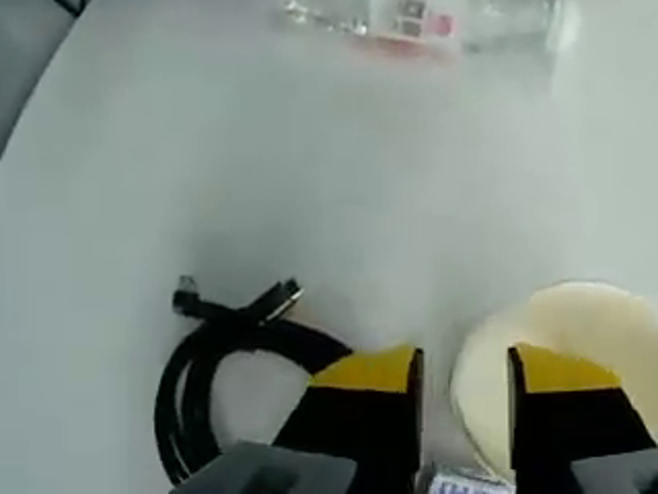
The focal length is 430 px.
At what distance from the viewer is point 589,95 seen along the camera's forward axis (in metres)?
0.204

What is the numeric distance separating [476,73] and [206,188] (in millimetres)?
160

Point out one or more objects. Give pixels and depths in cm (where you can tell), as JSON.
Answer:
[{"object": "cup", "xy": [617, 332], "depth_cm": 10.6}, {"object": "cable coil", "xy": [241, 381]}]

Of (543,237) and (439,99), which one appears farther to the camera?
(439,99)

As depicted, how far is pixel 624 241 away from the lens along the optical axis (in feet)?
0.597

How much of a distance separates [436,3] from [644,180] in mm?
148

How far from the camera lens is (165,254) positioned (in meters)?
0.214

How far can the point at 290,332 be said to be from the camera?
0.185m

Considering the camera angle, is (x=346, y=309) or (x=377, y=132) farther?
(x=377, y=132)

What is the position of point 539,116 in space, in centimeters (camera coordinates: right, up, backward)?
(11.2, 6.9, -20.5)

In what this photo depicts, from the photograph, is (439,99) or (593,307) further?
(439,99)

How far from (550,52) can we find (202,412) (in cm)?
27.1

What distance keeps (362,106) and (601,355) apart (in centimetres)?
16.8

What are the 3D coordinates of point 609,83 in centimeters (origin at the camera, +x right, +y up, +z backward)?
(16.4, 9.4, -20.5)

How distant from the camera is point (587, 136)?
19.8cm

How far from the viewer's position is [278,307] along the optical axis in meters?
0.181

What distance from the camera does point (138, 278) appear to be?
21.3cm

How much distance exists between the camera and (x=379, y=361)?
10.5cm
